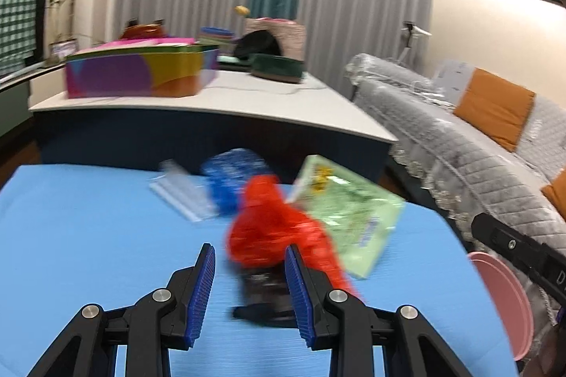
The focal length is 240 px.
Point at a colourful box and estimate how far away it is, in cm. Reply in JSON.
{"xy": [140, 70], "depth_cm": 27.9}
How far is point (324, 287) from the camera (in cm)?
8.4
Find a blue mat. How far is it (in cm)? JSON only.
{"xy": [73, 247], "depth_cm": 19.7}
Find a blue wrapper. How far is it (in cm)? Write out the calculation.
Position in the image: (235, 181)
Edges: (211, 200), (252, 151)
Size in pixels = sqrt((252 - 211)^2 + (200 - 151)^2) = 64 px
True size ≈ 7.8 cm
Distance from the camera = focal length * true size / size in pixels = 240 * 7.8 / 64 = 29.2 cm
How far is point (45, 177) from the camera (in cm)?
27.9
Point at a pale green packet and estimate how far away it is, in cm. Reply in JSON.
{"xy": [349, 216], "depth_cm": 24.6}
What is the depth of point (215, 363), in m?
0.140
